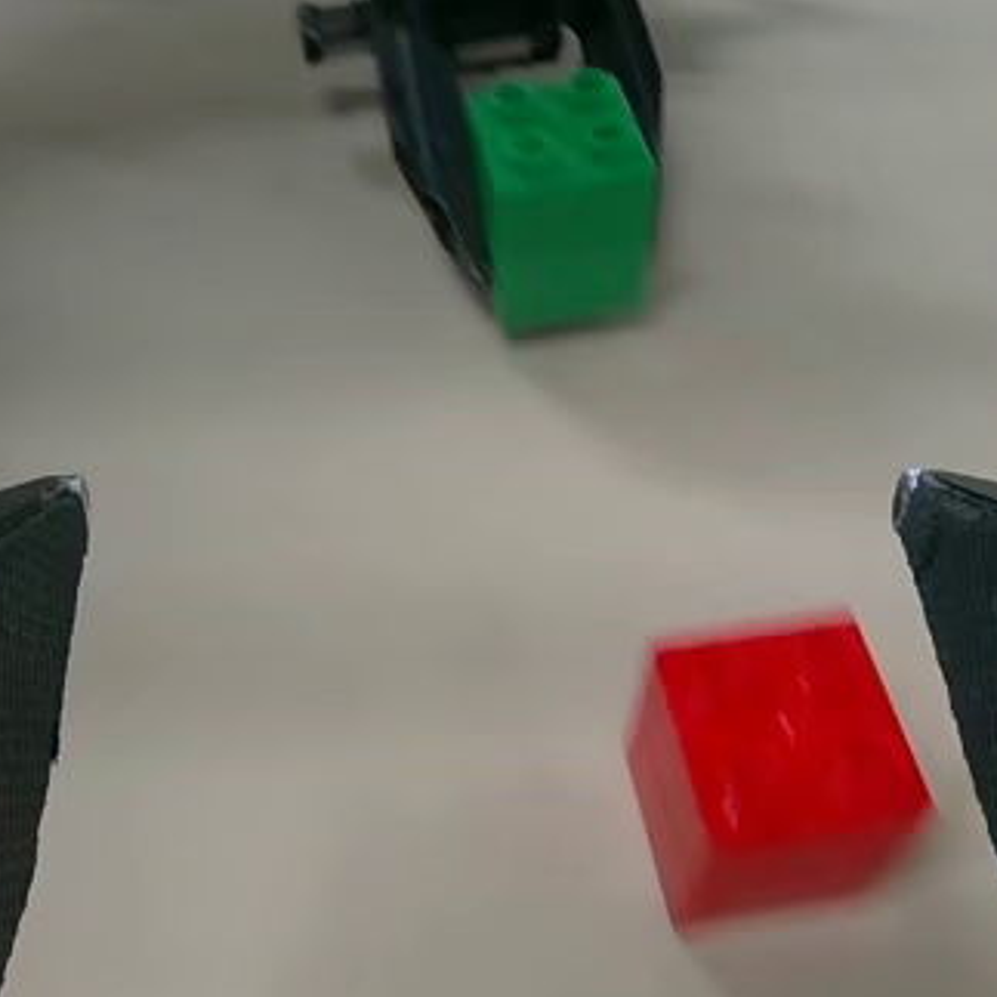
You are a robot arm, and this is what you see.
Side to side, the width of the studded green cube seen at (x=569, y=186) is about three centimetres.
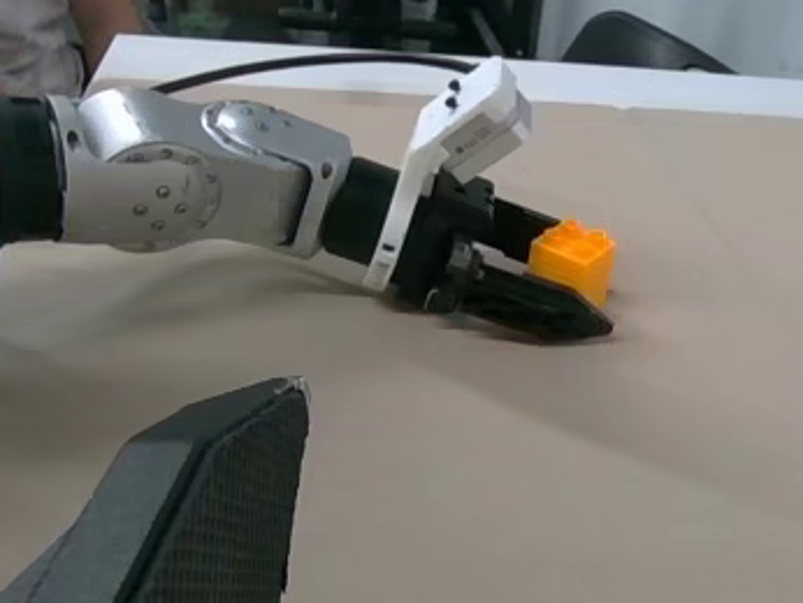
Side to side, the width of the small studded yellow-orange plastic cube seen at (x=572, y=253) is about three centimetres.
